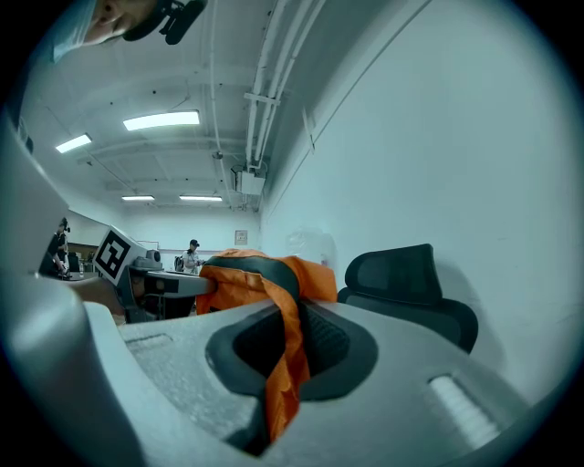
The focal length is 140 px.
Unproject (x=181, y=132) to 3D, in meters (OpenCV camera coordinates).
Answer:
(-2.322, -2.011, 2.001)

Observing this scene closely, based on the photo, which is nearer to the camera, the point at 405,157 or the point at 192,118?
the point at 405,157

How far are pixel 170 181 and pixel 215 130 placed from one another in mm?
3250

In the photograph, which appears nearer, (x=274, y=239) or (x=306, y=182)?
(x=306, y=182)

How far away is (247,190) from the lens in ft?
11.217

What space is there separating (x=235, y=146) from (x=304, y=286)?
346.4 centimetres

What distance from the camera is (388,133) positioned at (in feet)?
1.564

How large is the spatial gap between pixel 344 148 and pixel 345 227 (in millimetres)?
513

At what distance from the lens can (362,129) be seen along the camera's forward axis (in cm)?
61.7

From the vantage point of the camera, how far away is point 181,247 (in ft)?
13.943

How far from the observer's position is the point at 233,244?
16.281ft

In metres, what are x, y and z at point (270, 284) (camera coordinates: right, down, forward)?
(-0.018, 0.042, 0.101)

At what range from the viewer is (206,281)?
0.577 ft

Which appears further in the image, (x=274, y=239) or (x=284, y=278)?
(x=274, y=239)

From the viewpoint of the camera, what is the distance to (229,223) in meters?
5.030

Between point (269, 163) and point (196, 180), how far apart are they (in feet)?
8.042

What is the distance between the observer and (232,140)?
2500mm

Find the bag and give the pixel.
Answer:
(278,366)
